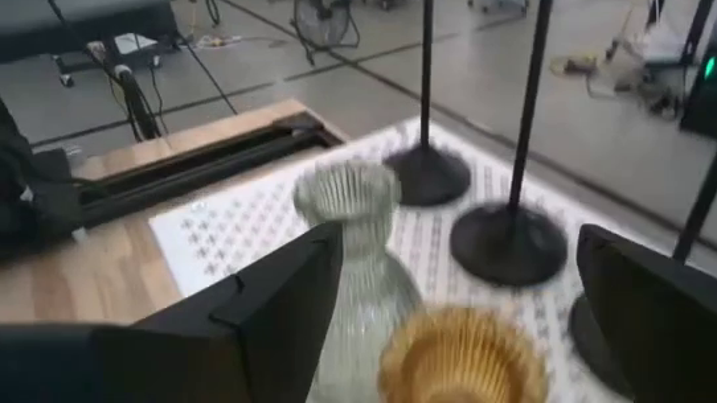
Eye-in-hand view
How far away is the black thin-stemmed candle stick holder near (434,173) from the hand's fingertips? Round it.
18 cm
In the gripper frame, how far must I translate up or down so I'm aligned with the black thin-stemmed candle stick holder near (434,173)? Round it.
5 cm down
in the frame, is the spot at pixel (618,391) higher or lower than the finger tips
lower
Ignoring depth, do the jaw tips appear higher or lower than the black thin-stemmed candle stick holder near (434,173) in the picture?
lower
